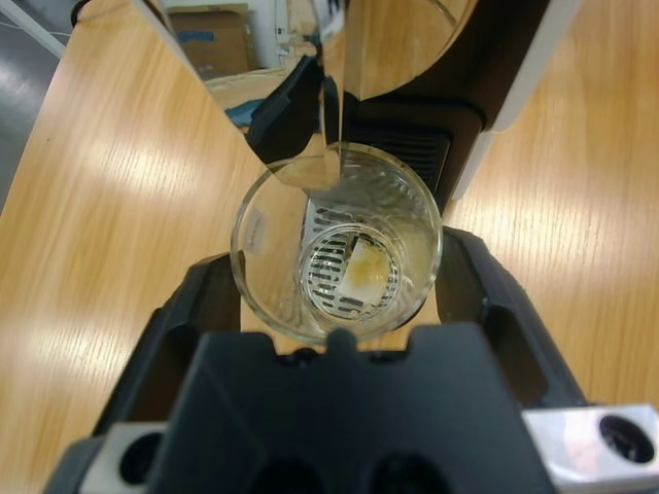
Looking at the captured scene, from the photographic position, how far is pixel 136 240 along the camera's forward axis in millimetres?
254

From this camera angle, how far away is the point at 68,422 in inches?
9.43

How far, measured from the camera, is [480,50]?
0.07 meters

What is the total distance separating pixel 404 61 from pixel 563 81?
205 millimetres

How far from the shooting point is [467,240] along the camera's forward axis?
102mm

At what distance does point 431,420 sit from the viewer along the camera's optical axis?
0.04 meters

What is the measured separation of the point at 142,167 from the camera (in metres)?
0.26

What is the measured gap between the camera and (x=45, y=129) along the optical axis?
0.973 ft

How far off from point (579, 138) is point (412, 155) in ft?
0.53

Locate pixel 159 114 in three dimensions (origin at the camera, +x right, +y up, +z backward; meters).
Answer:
(-0.157, 0.135, -0.270)

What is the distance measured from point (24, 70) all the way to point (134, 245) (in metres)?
2.08

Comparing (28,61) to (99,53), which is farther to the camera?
(28,61)

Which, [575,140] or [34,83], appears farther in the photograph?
[34,83]

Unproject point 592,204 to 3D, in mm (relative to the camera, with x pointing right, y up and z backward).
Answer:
(161, 39, -190)

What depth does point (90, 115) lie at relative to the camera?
287mm

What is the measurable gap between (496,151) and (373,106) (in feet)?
0.51

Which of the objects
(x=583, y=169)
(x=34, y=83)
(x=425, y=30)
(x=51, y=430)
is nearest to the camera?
(x=425, y=30)
